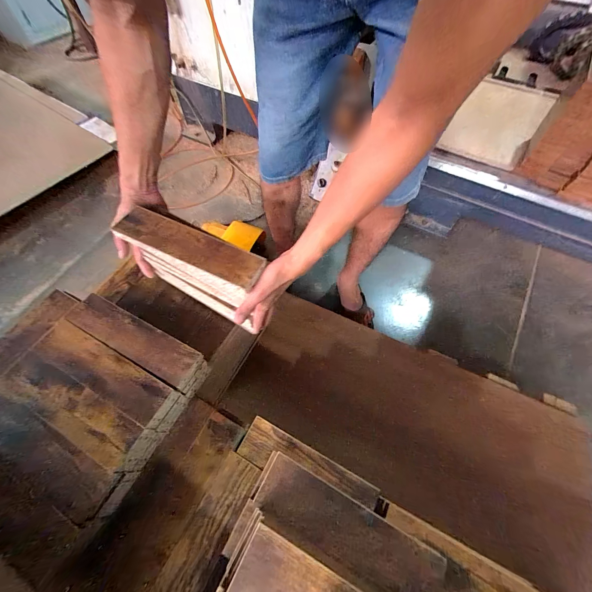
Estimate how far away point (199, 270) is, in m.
0.460
